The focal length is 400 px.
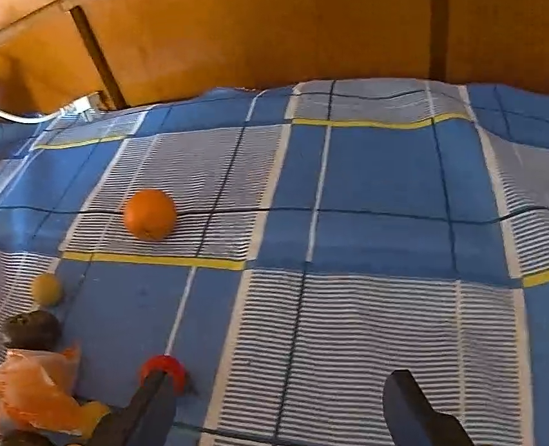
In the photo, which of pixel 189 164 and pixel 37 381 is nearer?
pixel 37 381

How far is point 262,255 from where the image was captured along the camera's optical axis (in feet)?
0.86

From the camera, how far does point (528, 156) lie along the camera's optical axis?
28.0cm

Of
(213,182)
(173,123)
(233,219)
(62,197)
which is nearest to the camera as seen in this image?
(233,219)

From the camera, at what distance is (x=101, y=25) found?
0.40 metres

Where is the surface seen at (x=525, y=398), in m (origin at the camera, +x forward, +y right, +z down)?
(0.164, 0.134, 0.089)

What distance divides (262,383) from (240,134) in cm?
23.1

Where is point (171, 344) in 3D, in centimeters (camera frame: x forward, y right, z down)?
(22.9, -6.4, 7.4)

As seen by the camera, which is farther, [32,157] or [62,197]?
[32,157]

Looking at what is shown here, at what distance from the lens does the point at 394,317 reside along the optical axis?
0.705 feet

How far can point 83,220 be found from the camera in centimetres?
32.5

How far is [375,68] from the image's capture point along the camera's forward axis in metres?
0.40

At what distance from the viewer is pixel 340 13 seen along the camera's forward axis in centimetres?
35.6

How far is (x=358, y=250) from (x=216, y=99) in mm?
254

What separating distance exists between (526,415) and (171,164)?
334 mm

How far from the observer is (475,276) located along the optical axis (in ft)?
0.72

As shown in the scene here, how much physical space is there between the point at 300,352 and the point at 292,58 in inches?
12.45

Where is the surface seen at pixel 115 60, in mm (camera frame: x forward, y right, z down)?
(430, -192, -204)

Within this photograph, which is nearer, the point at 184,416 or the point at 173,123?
the point at 184,416

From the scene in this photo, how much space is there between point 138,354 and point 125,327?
0.03 meters

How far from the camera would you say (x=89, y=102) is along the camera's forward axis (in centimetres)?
44.7

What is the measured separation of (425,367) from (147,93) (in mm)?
437

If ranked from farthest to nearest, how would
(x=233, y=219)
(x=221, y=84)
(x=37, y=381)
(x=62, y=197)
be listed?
1. (x=221, y=84)
2. (x=62, y=197)
3. (x=233, y=219)
4. (x=37, y=381)
